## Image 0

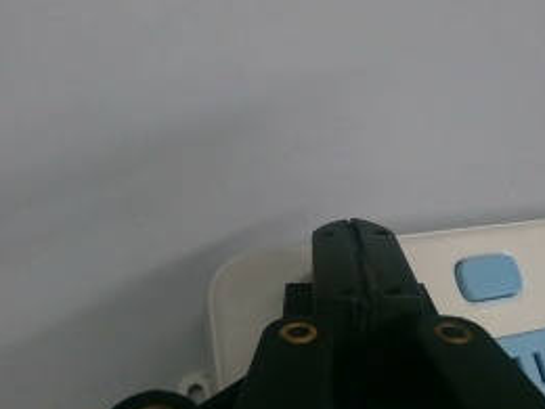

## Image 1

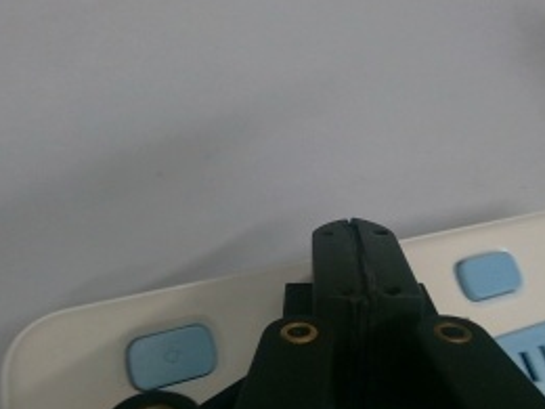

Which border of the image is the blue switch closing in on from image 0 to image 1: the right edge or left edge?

left edge

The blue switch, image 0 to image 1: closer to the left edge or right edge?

left edge

